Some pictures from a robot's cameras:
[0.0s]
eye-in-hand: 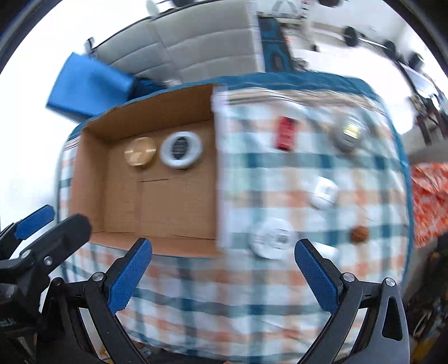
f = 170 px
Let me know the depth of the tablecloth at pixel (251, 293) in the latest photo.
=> 28.3 cm
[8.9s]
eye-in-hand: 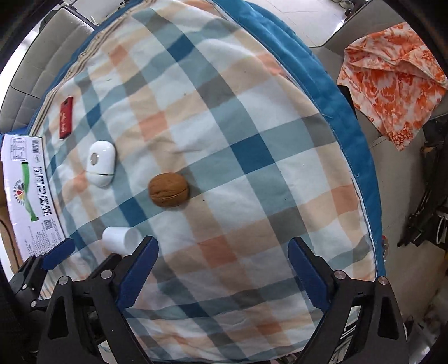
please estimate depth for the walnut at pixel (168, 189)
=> 16.1 cm
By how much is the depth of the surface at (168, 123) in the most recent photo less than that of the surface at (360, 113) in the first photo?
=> 9.6 cm
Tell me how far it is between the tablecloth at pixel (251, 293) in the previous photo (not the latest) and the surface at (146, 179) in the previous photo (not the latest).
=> 32.1 cm
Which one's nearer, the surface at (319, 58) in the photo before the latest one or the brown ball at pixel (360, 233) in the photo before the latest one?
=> the brown ball at pixel (360, 233) in the photo before the latest one
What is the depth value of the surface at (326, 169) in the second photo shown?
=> 14.9 cm
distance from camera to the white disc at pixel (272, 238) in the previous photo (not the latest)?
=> 28.9 cm
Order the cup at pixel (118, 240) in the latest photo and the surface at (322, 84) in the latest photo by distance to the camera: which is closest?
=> the surface at (322, 84) in the latest photo
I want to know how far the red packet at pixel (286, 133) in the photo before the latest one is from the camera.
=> 30.6 cm
